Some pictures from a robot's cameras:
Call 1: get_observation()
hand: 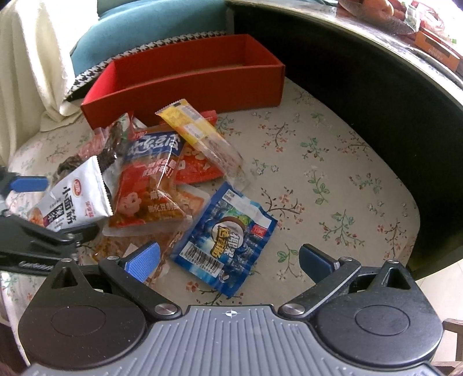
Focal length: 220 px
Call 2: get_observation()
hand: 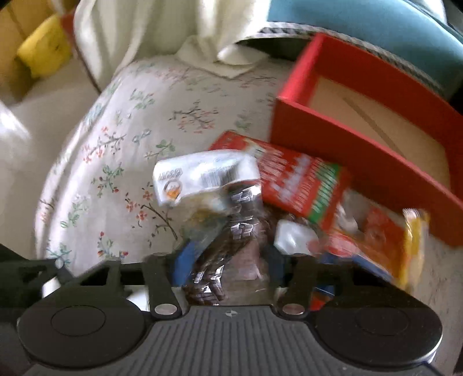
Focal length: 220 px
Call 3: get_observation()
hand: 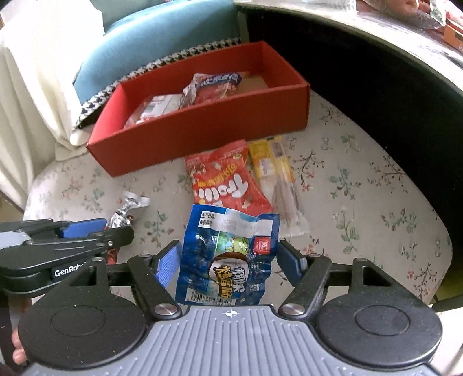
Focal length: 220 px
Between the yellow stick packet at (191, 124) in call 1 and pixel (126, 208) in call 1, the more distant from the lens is the yellow stick packet at (191, 124) in call 1.
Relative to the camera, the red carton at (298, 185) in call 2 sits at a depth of one hundred sixty-five millimetres.
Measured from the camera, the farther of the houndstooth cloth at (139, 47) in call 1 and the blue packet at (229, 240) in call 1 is the houndstooth cloth.
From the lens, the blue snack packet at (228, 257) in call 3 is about one hundred twenty-eight millimetres away.
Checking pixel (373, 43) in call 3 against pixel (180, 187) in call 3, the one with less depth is pixel (373, 43) in call 3.
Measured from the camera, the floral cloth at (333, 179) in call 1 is two hundred thirty-four millimetres away.
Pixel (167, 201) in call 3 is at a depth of two hundred forty-one millimetres.
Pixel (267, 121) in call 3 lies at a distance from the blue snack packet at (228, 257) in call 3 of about one hundred seventy-eight millimetres.
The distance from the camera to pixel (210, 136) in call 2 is two hundred twenty-two millimetres.
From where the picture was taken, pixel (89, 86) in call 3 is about two hundred ninety-four millimetres away.
